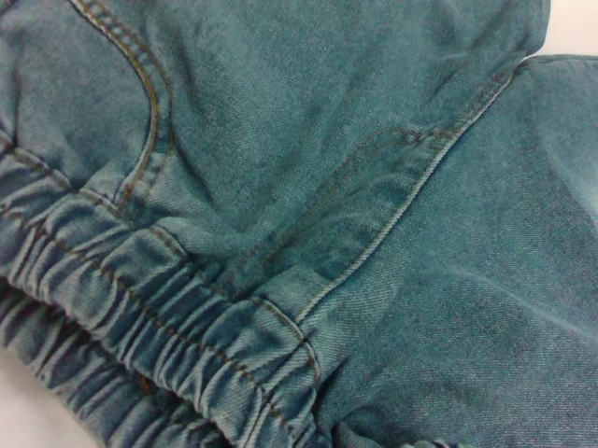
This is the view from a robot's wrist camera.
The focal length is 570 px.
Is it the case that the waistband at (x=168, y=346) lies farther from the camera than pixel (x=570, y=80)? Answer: No.
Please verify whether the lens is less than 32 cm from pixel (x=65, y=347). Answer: Yes.
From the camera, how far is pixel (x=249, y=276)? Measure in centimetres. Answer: I'd say 21.8 cm.
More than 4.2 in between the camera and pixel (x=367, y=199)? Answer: Yes.
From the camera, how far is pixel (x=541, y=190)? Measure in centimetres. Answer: It's 31.0 cm away.
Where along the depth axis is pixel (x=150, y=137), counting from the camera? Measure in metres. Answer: Its depth is about 0.227 m.
